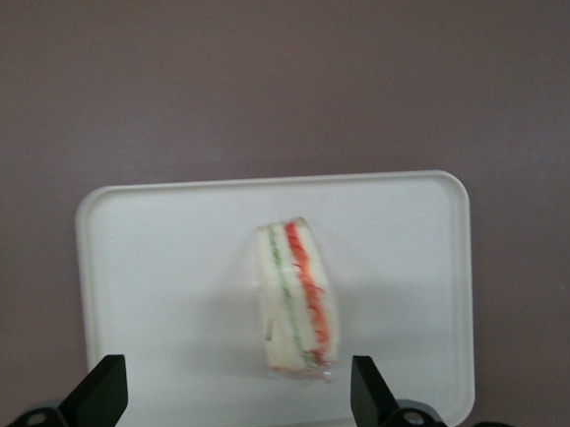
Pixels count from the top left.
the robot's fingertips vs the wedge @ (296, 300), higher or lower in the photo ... Lower
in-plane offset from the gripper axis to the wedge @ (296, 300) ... Right: 3.5 centimeters / down: 2.4 centimeters
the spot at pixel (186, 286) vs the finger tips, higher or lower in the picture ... Higher
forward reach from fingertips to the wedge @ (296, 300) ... 15.3 centimeters
